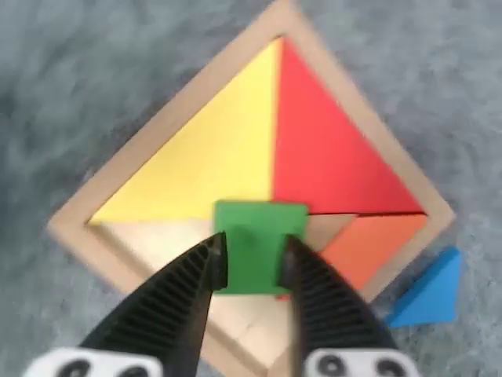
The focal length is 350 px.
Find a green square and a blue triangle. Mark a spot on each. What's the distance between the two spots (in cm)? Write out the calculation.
Green square: at (259, 225), depth ≈ 13.3 cm
Blue triangle: at (431, 290), depth ≈ 16.3 cm
Offset across the image ≈ 8.6 cm
Depth offset = 16.3 - 13.3 = 3.0 cm
Total distance = √(offset across the image² + depth offset²) = √(8.6² + 3.0²) = 9.1 cm
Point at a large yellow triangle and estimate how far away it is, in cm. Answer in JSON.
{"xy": [211, 164], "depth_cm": 13.7}
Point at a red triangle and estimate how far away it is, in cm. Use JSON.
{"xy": [329, 156], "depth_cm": 14.3}
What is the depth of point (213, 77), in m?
0.132
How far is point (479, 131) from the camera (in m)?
0.166
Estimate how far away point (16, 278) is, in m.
0.139
